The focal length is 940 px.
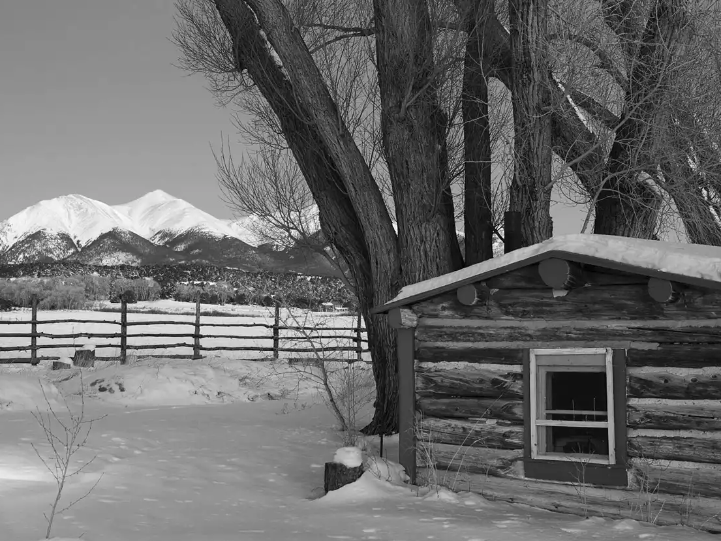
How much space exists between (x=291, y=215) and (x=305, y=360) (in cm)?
414

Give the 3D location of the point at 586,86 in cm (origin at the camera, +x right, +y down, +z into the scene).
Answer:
(288, -235, 1215)

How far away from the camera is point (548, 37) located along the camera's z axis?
11.4m

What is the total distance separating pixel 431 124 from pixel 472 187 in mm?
990

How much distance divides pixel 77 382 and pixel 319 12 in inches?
351

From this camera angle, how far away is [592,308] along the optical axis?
26.8 feet

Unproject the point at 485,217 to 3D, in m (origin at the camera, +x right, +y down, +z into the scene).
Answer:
(1.62, -0.69, 12.30)

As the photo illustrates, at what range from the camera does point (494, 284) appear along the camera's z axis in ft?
28.6

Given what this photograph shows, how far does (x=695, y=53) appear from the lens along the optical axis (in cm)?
1193

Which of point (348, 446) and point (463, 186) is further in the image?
point (463, 186)

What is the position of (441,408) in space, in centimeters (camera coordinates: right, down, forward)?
(77, 132, 907)

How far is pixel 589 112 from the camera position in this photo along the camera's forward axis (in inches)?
488

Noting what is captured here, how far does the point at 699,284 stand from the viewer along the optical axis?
7322mm

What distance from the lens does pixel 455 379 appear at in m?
8.96

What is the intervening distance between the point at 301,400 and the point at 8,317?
52.3 feet

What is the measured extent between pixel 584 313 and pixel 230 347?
1681 cm

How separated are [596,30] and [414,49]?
2391 millimetres

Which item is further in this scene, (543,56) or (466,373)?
(543,56)

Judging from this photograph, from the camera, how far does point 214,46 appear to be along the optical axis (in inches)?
544

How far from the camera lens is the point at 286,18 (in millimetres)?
11906

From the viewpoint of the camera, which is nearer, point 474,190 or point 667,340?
point 667,340

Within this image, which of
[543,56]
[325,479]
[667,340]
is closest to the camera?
[667,340]

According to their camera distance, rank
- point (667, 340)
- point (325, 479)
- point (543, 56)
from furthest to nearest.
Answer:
point (543, 56), point (325, 479), point (667, 340)
